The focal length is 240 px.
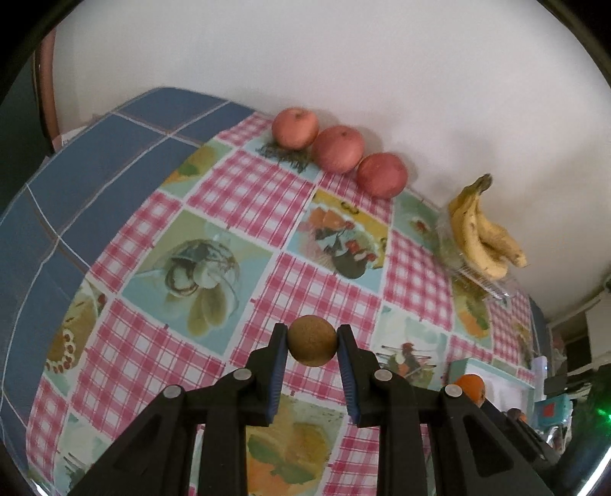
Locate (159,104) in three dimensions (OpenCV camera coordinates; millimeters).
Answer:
(-291, -317, 298)

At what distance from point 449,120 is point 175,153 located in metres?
0.427

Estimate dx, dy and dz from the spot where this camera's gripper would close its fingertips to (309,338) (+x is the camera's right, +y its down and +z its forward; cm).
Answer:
(0.0, -0.2, -2.5)

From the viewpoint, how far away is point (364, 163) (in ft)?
1.043

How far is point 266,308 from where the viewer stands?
0.212 meters

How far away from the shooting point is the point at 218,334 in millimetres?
186

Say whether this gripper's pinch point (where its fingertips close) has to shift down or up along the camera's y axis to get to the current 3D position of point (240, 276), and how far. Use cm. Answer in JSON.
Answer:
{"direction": "up", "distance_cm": 2.7}

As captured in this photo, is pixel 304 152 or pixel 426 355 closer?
pixel 426 355

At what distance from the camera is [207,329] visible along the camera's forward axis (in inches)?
7.25

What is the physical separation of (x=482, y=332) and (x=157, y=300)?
43.9 cm

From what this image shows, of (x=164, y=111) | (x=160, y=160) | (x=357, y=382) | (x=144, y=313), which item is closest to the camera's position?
(x=357, y=382)

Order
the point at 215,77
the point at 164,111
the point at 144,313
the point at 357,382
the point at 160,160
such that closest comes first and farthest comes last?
the point at 357,382 < the point at 144,313 < the point at 160,160 < the point at 164,111 < the point at 215,77

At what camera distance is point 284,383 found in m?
0.185

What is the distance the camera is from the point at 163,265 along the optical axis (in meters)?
0.193

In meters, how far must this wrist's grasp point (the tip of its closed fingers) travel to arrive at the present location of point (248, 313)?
0.091

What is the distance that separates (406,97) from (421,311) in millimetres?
330

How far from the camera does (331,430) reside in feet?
0.580

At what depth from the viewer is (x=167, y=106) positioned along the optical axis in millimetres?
302

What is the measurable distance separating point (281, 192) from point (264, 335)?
172 millimetres

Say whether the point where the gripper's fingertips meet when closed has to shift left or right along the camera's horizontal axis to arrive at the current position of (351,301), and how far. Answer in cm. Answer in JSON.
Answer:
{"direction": "right", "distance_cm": 4.4}

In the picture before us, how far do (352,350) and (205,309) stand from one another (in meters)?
0.147

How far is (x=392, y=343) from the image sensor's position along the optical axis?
0.238 meters

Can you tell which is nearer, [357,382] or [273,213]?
[357,382]

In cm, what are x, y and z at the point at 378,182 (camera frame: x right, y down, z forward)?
(10.0, -12.4, 31.4)

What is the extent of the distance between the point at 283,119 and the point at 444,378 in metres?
0.421

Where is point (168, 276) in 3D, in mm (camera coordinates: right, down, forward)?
(-131, 7, 190)

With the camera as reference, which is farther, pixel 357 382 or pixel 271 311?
pixel 271 311
